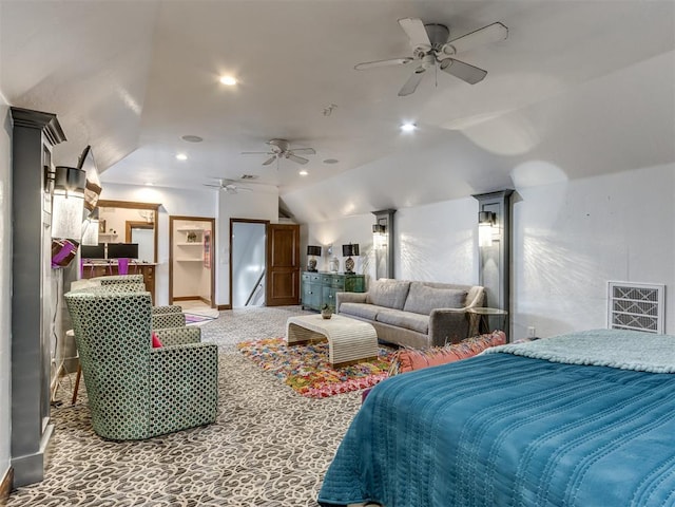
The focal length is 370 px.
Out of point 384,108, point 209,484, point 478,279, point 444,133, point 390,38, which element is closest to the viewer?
point 209,484

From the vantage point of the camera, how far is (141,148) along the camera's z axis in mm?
5309

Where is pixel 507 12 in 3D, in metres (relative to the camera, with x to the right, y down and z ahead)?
(1.04, -1.47, 2.25)

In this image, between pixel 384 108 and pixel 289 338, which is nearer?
pixel 384 108

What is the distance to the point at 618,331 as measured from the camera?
101 inches

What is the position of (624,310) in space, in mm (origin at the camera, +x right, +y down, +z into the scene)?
(2982, 585, 3828)

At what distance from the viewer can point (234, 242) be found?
31.7 feet

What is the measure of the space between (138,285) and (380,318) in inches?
128

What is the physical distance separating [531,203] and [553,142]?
3.30 feet

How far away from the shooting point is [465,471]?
1.11m

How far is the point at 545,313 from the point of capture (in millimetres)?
4602

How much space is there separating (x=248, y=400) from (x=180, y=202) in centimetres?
621

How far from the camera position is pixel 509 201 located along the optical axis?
503 centimetres

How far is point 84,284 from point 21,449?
5.52 ft

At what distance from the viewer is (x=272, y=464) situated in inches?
90.3

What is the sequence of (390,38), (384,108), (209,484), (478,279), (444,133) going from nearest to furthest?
(209,484)
(390,38)
(384,108)
(444,133)
(478,279)

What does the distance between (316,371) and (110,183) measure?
642 centimetres

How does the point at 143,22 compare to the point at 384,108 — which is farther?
the point at 384,108

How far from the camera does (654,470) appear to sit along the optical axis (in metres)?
0.88

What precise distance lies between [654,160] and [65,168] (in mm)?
4984

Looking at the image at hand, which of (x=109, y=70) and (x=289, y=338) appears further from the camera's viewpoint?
(x=289, y=338)

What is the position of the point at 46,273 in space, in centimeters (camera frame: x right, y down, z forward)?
(-195, 13, 248)

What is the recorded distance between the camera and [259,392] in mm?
3451
